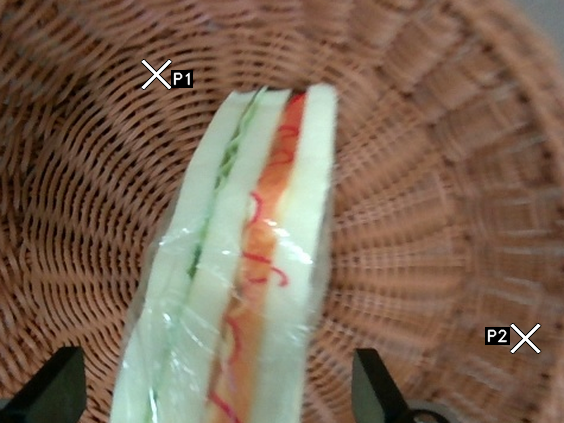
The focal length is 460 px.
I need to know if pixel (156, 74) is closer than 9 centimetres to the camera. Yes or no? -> No
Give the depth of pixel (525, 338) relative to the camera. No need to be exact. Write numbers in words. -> Nineteen centimetres
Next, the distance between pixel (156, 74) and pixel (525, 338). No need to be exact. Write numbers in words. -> Nineteen centimetres
